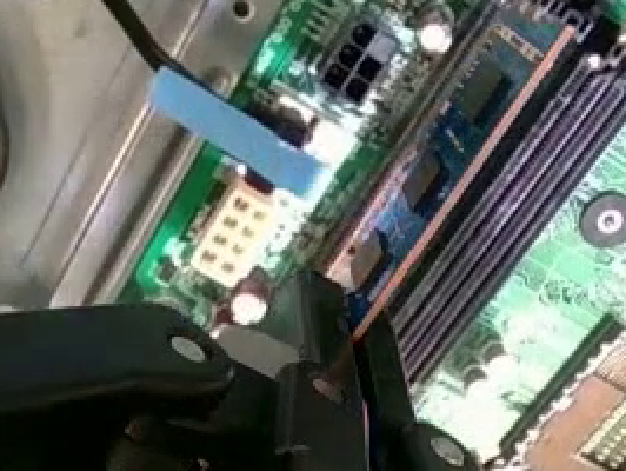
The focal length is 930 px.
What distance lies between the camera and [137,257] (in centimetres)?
19.8

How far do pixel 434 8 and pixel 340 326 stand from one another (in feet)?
0.23

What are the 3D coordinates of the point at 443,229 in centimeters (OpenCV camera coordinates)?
(2.7, -0.1, 19.3)

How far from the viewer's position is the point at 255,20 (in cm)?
19.0

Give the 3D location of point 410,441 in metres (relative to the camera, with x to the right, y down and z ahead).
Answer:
(0.013, 0.028, 0.124)

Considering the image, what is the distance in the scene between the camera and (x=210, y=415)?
109 mm

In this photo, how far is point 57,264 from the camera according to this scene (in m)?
0.21

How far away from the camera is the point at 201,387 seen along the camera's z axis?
0.11 m

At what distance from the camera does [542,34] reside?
175mm

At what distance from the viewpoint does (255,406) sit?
4.55 inches

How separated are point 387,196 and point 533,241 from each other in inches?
1.30

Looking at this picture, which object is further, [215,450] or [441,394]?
[441,394]

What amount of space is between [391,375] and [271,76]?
0.07 m

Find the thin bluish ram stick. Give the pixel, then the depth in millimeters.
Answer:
(448, 128), 183 millimeters

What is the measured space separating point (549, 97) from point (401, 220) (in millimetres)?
37

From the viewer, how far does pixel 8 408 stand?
0.271 ft

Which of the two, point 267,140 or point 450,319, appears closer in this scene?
point 267,140

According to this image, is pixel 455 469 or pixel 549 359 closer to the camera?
pixel 455 469
